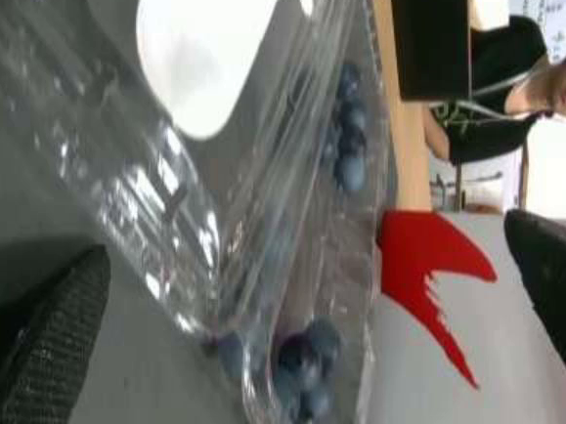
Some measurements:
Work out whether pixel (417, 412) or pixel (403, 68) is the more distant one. pixel (403, 68)
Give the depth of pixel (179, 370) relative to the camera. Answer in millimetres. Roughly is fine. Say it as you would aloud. one hundred fifty-four millimetres
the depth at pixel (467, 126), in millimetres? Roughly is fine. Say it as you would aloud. one thousand nine hundred fifty millimetres
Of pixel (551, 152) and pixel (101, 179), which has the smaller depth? pixel (101, 179)
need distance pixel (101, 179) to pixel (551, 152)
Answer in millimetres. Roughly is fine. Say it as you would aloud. three thousand one hundred fifty-two millimetres
